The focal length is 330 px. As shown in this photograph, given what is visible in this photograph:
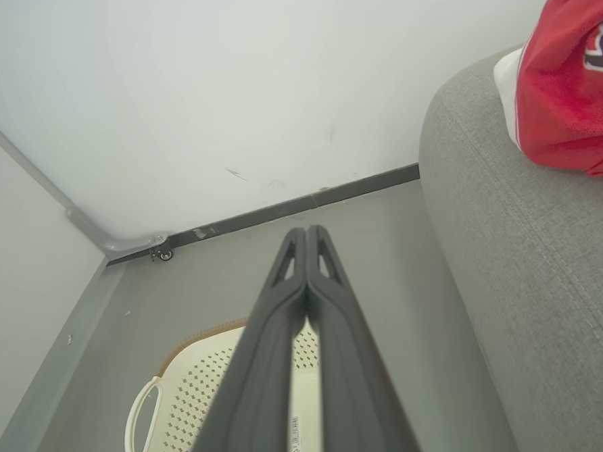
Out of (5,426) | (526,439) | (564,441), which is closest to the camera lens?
(564,441)

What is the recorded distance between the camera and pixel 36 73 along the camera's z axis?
0.739 m

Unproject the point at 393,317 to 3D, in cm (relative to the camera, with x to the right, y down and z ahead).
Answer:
(17.8, 17.7, 63.9)

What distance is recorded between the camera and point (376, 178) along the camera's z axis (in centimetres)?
87.8

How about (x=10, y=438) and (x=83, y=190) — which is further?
(x=83, y=190)

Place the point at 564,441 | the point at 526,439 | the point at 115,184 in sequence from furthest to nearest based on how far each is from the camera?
the point at 115,184, the point at 526,439, the point at 564,441

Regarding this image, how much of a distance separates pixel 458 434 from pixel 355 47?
2.294 feet

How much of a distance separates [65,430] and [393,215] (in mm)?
915

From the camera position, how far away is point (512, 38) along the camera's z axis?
65.3cm

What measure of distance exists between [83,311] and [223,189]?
524mm

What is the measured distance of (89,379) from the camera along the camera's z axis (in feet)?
2.580

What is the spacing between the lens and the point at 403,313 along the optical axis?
2.092 ft

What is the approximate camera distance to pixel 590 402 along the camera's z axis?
189 mm

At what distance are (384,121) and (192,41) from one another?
17.18 inches

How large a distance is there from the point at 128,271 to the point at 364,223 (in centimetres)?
76.8

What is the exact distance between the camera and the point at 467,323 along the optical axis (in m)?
0.575

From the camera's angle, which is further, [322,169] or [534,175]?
[322,169]

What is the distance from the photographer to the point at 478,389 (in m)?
0.501

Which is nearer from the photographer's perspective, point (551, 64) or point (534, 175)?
point (551, 64)

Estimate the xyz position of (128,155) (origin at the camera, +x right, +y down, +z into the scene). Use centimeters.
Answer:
(-44.7, -18.2, 86.6)

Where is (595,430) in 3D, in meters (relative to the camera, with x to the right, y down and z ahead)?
(0.172, 0.119, 0.183)

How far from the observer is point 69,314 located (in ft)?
2.809
